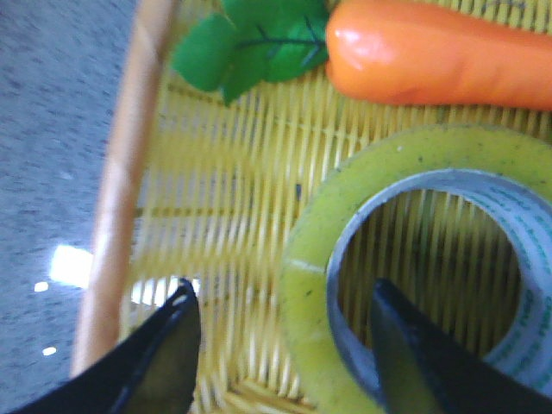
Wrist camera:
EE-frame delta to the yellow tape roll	right: 70 mm / up: 32 mm / forward: 35 mm
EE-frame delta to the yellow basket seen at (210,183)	left: 29 mm / up: 14 mm / forward: 71 mm
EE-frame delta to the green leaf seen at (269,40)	left: 3 mm / up: 70 mm / forward: 85 mm
